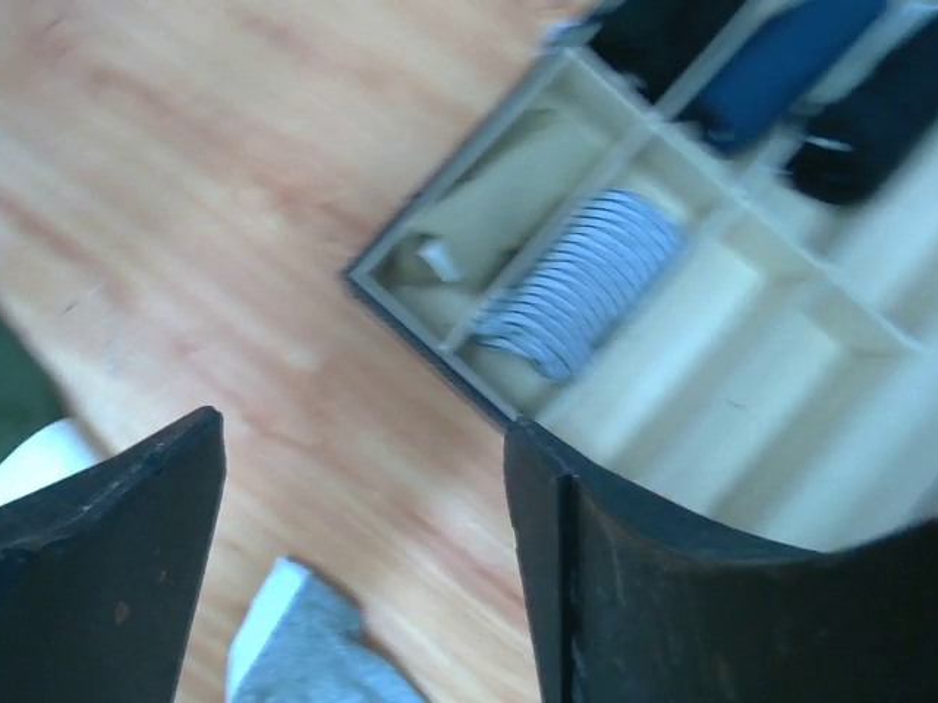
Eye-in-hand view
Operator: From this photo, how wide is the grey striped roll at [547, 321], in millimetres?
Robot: 49 mm
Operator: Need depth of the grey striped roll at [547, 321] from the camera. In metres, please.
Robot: 0.301 m
